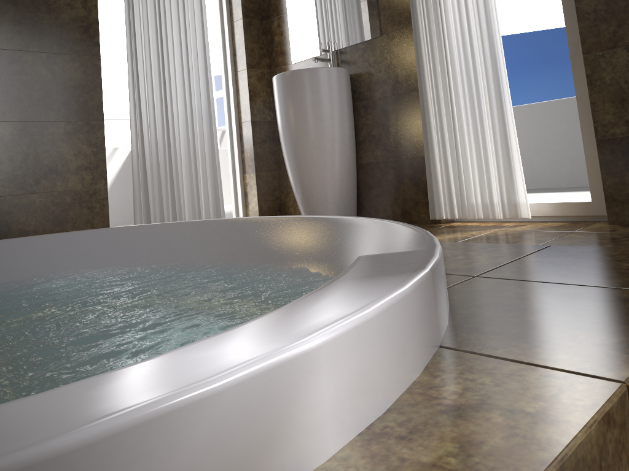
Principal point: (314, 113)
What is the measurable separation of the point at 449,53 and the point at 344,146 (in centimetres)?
76

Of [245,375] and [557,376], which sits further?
[557,376]

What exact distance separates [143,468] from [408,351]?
0.95 feet

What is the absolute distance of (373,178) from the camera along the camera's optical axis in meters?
3.08

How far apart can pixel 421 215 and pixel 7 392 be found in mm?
2348

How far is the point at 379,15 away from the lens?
10.0ft

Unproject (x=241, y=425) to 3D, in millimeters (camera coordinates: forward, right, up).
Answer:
(342, -47, -201)

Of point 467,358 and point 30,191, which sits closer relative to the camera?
point 467,358

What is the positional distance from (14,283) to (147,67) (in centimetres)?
166

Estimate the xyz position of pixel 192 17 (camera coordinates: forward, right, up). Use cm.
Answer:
(333, -77, 60)

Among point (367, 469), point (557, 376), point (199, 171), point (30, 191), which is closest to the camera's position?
point (367, 469)

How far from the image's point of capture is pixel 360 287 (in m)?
0.57

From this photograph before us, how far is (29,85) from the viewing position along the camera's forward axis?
2.66 m

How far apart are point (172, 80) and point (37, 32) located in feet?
2.51

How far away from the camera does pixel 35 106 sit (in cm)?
266

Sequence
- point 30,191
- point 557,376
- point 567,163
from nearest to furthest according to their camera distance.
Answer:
point 557,376 → point 30,191 → point 567,163

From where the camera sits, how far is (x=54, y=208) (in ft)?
8.71

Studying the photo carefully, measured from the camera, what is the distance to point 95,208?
110 inches

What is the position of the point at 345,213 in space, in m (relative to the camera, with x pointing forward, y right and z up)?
(3.00, 0.18, -0.57)

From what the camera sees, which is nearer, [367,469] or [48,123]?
[367,469]

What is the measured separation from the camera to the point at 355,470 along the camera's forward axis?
374mm

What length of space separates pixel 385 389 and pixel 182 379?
200mm

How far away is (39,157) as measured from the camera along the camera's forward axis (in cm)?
264
